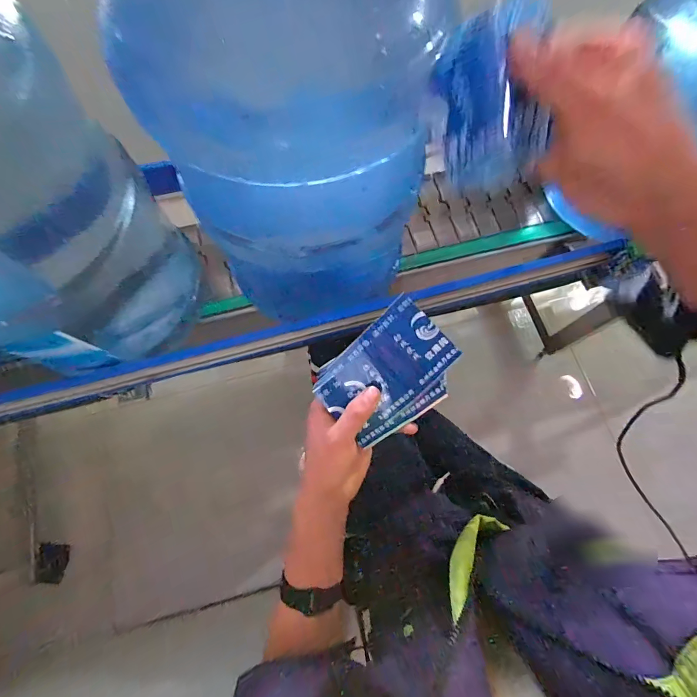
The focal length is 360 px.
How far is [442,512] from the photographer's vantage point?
0.498 meters

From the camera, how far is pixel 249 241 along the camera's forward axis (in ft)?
1.591

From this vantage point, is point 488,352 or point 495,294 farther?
point 488,352

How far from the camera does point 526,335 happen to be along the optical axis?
128.7cm

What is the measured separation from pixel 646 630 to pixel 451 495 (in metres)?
0.280

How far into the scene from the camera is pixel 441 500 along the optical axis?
0.513m

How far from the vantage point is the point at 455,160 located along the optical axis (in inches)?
10.20

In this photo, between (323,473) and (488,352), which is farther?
(488,352)

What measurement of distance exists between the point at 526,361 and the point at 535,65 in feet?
4.126

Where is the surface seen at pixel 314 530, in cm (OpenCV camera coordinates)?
(-3.2, 17.4, 34.1)

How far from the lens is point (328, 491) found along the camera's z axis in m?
0.333

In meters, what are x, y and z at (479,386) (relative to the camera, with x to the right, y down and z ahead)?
(0.534, 0.156, 1.447)

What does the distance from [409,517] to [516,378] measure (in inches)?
40.43

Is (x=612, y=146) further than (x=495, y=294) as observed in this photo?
No

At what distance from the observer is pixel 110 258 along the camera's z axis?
473 millimetres

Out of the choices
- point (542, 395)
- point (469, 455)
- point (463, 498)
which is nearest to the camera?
point (463, 498)

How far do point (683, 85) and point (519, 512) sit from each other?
0.553 m

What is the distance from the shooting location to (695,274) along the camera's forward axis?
0.242 metres

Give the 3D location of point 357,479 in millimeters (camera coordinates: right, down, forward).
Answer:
(9, 130, 353)

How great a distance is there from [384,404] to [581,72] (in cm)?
25.7

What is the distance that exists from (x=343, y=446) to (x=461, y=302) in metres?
0.261

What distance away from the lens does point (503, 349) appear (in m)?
1.367

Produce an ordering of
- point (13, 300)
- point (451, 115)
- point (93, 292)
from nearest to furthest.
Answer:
point (451, 115) → point (13, 300) → point (93, 292)
